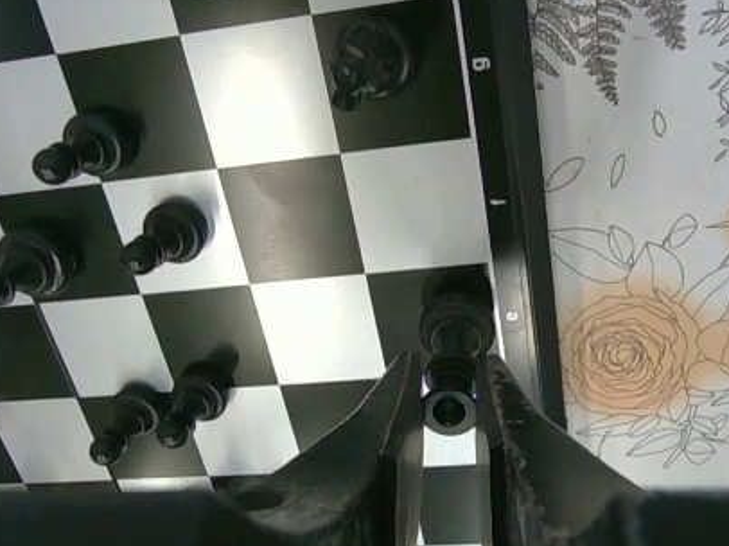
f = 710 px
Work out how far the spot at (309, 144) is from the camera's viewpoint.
17.1cm
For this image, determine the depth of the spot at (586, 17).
16.0cm
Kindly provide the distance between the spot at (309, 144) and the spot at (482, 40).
4.7cm
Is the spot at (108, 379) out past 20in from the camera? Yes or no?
no
